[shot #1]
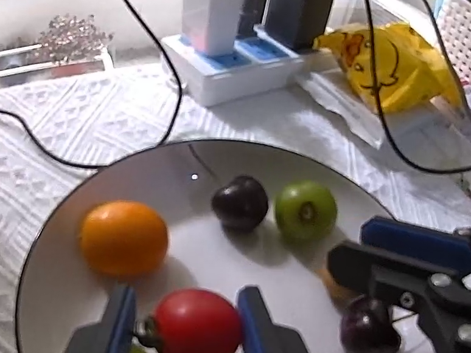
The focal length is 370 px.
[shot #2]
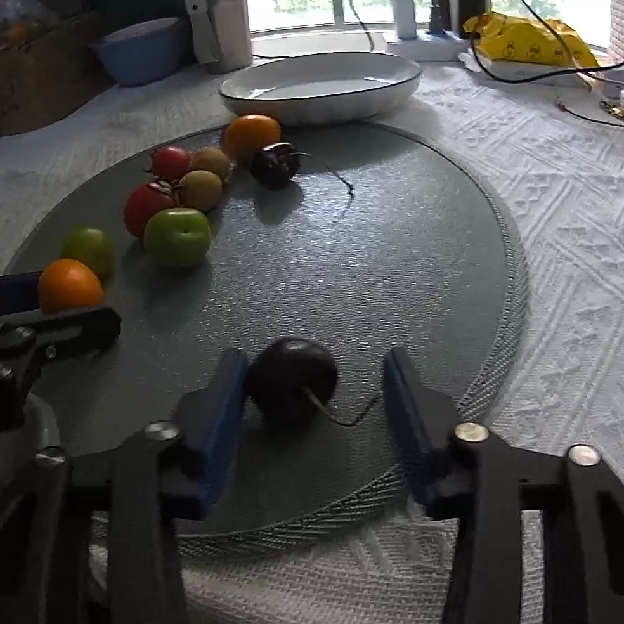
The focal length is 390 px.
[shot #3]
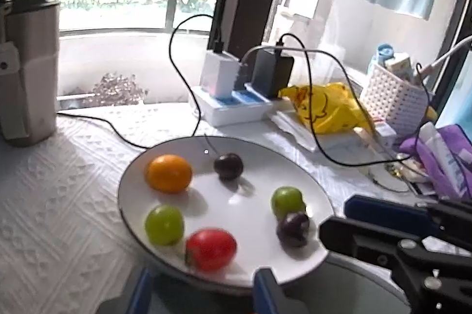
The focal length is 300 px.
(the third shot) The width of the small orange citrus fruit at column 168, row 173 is 41 mm.
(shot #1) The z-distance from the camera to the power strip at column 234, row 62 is 260 mm.
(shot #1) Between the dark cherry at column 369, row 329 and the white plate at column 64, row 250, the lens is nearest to the dark cherry.
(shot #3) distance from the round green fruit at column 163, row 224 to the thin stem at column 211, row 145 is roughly 123 mm
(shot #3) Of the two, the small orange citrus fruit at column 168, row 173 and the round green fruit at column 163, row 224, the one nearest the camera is the round green fruit.
